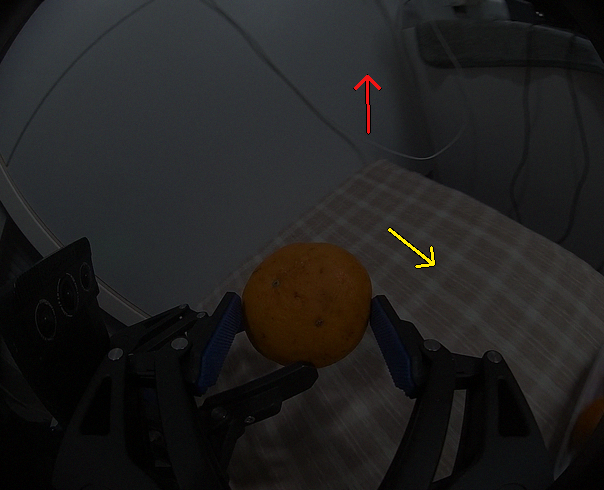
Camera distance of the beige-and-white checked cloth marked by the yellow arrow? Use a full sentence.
Relative to the camera, the beige-and-white checked cloth marked by the yellow arrow sits at a depth of 19.4 cm.
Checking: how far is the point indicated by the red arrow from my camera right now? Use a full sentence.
The camera is separated from the point indicated by the red arrow by 28.7 cm.
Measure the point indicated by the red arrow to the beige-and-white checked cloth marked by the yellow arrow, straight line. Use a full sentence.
The segment joining the point indicated by the red arrow and the beige-and-white checked cloth marked by the yellow arrow has a length of 30.1 cm.
